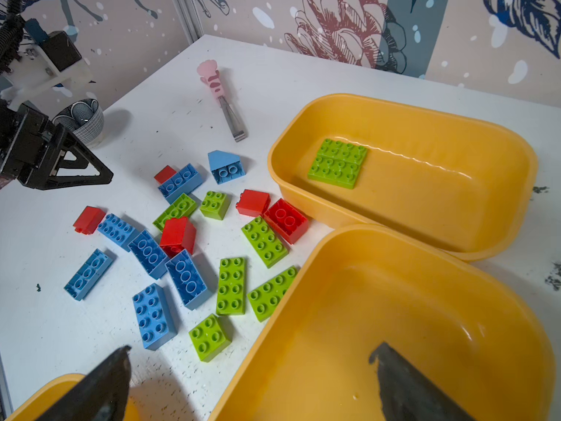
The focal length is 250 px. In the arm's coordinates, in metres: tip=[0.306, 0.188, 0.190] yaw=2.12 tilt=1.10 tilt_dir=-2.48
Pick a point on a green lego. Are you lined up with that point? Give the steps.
Green lego: at (210, 340)
Going straight down, the gripper lands at: (294, 387)
Offset right in the image ≈ -0.082 m
Offset up in the image ≈ 0.040 m
Image right, in the arm's axes = (cos(yaw), sin(yaw)) = (cos(2.12), sin(2.12)) = (-0.522, 0.853)
Image up, in the arm's axes = (-sin(yaw), cos(yaw)) = (-0.853, -0.522)
Move = offset right · image right + offset up · image up = -0.082 · (-0.522, 0.853) + 0.040 · (-0.853, -0.522) = (0.009, -0.091) m
Target = tip + move = (0.306, 0.188) + (0.009, -0.091) = (0.315, 0.097) m
Distance to move = √(0.009² + (-0.091)²) = 0.091 m
Lined up (within 0.02 m)? 0.091 ≥ 0.02, so no
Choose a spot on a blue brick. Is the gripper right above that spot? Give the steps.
Blue brick: at (79, 285)
Going straight down, the gripper lands at: (294, 387)
Offset right in the image ≈ -0.291 m
Offset up in the image ≈ 0.121 m
Image right, in the arm's axes = (cos(yaw), sin(yaw)) = (cos(2.12), sin(2.12)) = (-0.522, 0.853)
Image up, in the arm's axes = (-sin(yaw), cos(yaw)) = (-0.853, -0.522)
Move = offset right · image right + offset up · image up = -0.291 · (-0.522, 0.853) + 0.121 · (-0.853, -0.522) = (0.049, -0.311) m
Target = tip + move = (0.306, 0.188) + (0.049, -0.311) = (0.355, -0.123) m
Distance to move = √(0.049² + (-0.311)²) = 0.315 m
Lined up (within 0.02 m)? 0.315 ≥ 0.02, so no
